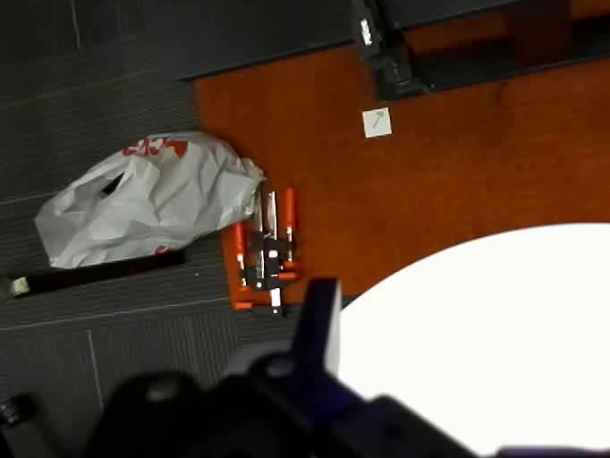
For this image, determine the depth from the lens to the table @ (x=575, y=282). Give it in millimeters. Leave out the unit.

485

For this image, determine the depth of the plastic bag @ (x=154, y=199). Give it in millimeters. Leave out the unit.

1158

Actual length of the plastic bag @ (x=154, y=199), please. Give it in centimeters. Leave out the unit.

39.8

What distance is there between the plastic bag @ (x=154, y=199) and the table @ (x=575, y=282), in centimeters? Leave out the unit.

87.7

